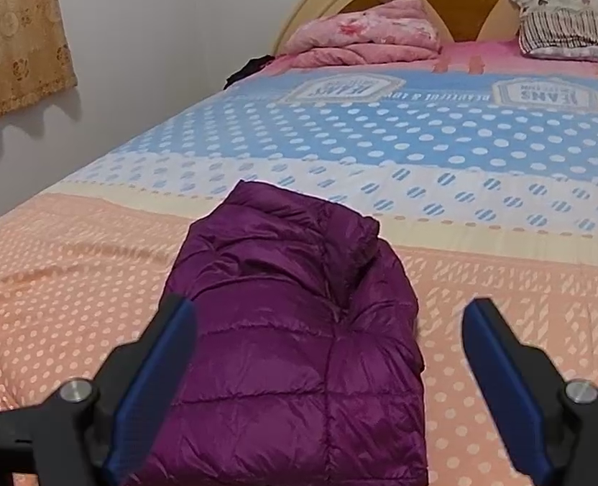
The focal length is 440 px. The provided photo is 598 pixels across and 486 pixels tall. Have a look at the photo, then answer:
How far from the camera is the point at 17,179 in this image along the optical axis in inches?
54.47

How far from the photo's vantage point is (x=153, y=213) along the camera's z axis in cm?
63.7

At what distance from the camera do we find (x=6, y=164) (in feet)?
4.350

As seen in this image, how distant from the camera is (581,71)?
1021mm

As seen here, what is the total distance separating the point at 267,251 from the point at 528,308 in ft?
0.790

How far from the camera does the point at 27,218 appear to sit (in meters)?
0.693

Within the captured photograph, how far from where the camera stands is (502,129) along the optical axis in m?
0.712

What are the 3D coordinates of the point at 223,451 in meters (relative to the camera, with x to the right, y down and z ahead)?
(-0.043, 0.119, 0.228)

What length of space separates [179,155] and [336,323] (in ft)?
2.006

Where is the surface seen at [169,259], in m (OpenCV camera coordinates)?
(-0.156, 0.023, 0.519)

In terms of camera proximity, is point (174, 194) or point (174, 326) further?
point (174, 194)

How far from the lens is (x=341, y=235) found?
15.45 inches

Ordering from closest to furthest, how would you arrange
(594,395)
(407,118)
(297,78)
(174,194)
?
1. (594,395)
2. (174,194)
3. (407,118)
4. (297,78)

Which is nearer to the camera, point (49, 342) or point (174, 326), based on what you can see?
point (174, 326)

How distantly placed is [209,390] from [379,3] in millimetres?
1753

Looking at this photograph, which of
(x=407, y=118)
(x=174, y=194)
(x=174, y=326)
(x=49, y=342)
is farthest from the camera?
(x=407, y=118)

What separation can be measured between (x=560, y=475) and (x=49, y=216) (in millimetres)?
796

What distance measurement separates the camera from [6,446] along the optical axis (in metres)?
0.062

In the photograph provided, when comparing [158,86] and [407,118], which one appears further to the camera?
[158,86]

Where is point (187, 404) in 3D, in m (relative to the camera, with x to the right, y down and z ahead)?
(-0.070, 0.102, 0.258)

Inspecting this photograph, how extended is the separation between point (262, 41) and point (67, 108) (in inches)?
38.84

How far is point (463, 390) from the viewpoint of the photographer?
30.0cm

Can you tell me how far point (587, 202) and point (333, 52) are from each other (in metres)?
1.064
